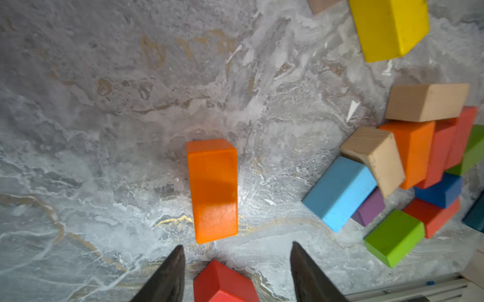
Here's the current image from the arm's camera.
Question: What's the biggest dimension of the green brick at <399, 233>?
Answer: ~6.4 cm.

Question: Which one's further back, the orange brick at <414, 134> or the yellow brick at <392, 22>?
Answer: The orange brick.

